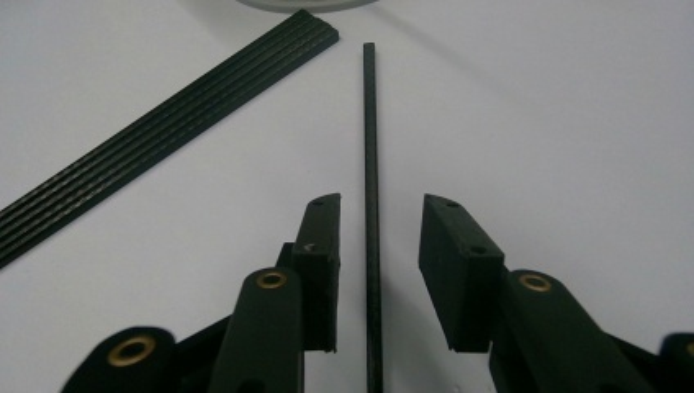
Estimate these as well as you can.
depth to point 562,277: 12.6 centimetres
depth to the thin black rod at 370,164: 15.4 centimetres
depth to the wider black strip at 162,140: 16.7 centimetres
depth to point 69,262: 14.4 centimetres
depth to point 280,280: 7.0 centimetres
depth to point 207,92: 17.9 centimetres
